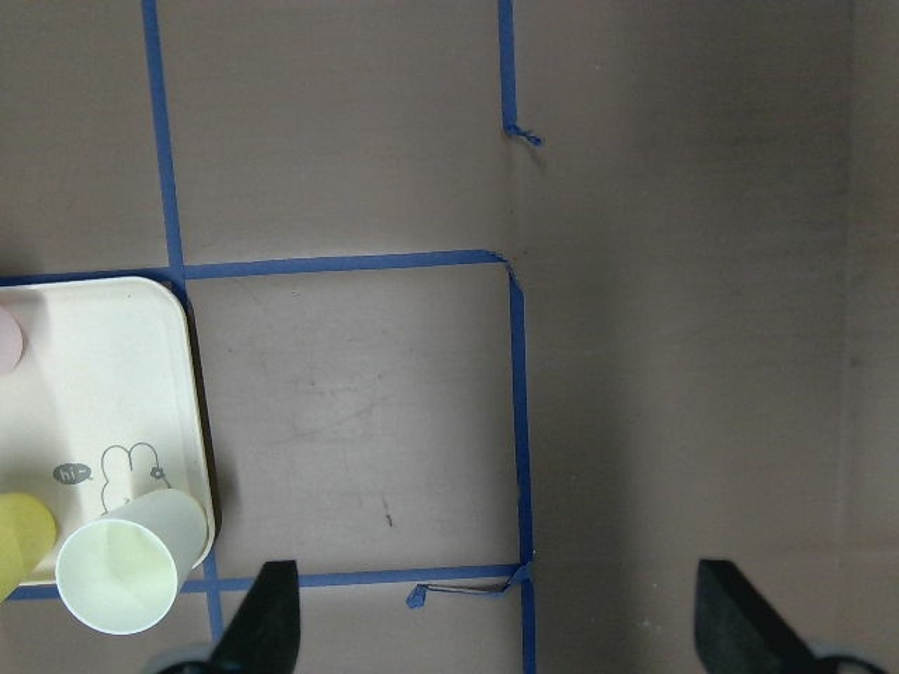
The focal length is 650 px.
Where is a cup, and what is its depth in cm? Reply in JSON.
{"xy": [122, 565], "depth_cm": 46.2}
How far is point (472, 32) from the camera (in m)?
0.439
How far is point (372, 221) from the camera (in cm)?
45.6
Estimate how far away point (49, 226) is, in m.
0.455
